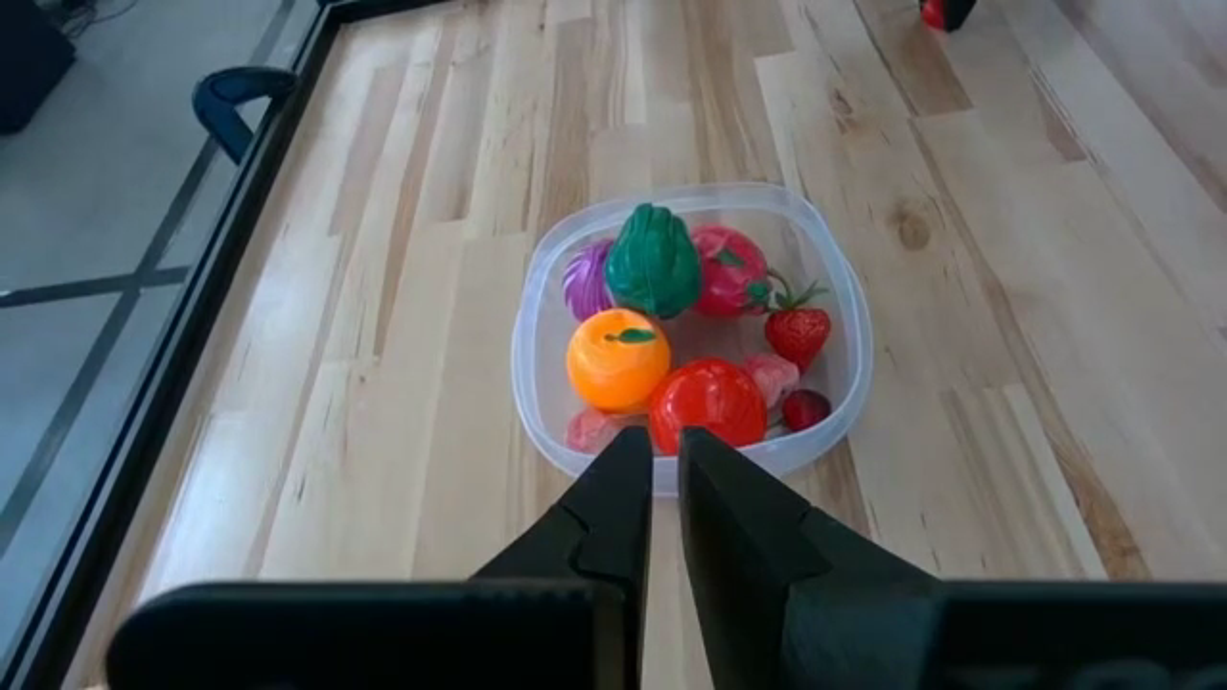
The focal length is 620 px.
Q: The orange fruit: how wide?
A: About 4.5 centimeters
Q: Determine the distance from the strawberry at x=808, y=405 to the orange fruit at x=620, y=345.
A: About 9.3 centimeters
